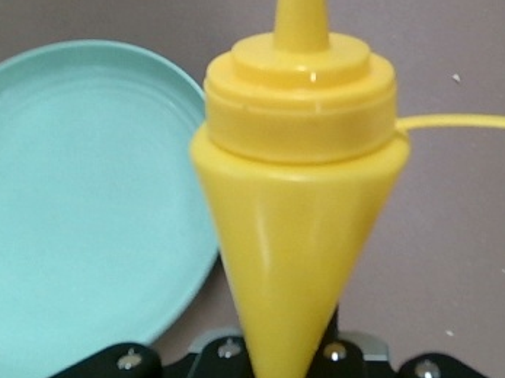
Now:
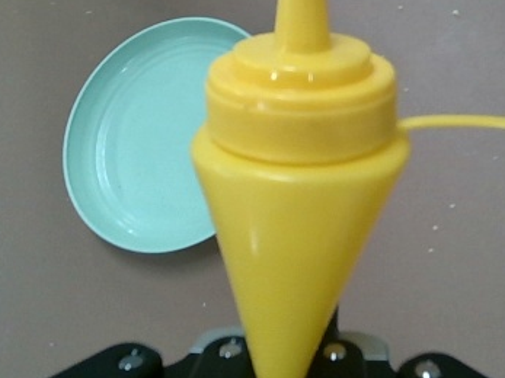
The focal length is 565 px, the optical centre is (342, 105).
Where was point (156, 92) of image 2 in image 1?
[42, 138]
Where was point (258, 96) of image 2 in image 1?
moved
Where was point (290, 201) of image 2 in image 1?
moved
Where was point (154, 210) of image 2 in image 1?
[21, 313]
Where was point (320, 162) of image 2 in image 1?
moved
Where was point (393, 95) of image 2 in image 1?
moved
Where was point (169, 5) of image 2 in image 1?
[74, 19]
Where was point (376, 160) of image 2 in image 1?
moved
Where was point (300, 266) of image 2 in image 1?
moved
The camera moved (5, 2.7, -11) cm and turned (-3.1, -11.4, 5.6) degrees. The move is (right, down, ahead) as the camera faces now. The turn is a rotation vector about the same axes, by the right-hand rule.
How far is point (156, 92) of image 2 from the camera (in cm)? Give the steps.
Match in image 1: (42, 138)
Lens distortion: small
With the camera's turn undone = (42, 138) rotated by (3.1, 11.4, -5.6) degrees = (177, 128)
Disparity in y = 128 - 92 = 36 px
Pixels from centre = 128 - 105 = 23 px
Depth = (focal length * move down - pixels from centre * move ahead) / disparity = (565 * 2.7 - 23 * (-11)) / 36 = (1525.5 - (-253)) / 36 = 1778.5 / 36 = 49.4 cm
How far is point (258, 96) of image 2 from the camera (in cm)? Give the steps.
Match in image 1: it moved, so can't triangulate
Estimated depth: about 9.6 cm
